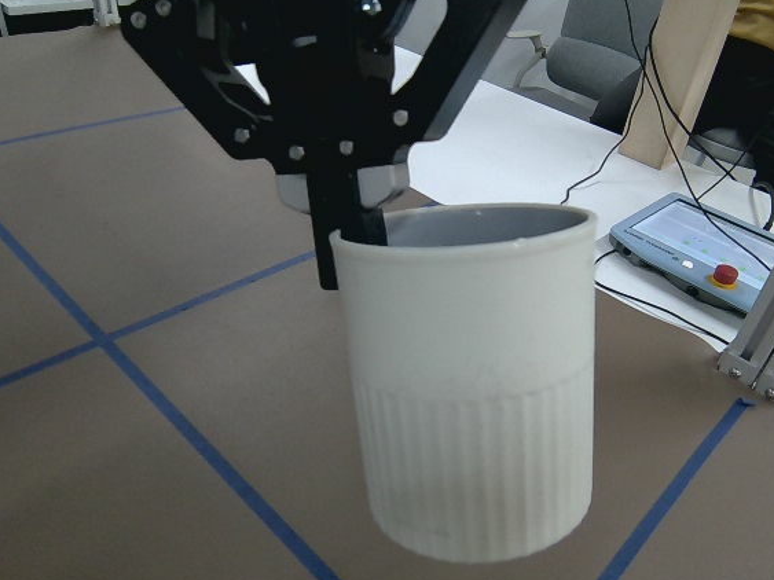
**Do you know how wide the cup is? Report lengths in millimetres.**
approximately 84 millimeters

**What would a ruler say the cup is, lengthwise? Report lengths in millimetres.**
approximately 137 millimeters

